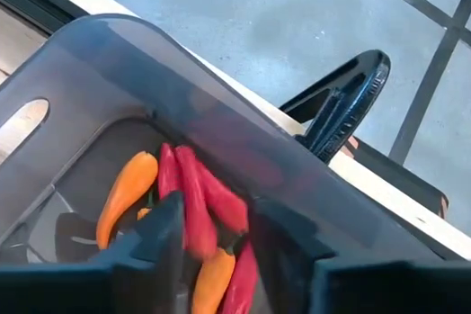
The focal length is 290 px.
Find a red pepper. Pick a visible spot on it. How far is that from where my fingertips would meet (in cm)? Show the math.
Where the fingertips would meet: at (221, 203), depth: about 10.9 cm
Red pepper: at (200, 228), depth: about 14.5 cm
Ahead = object depth - fingertip depth = 14.5 - 10.9 = 3.6 cm
Right of the fingertips: about -0.7 cm
Down from the fingertips: about 1.9 cm
Distance = sqrt(ahead^2 + right^2 + down^2) = sqrt(3.6^2 + (-0.7)^2 + 1.9^2) = 4.1 cm
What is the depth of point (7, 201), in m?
0.15
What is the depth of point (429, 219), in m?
0.18
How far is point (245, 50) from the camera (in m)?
1.17
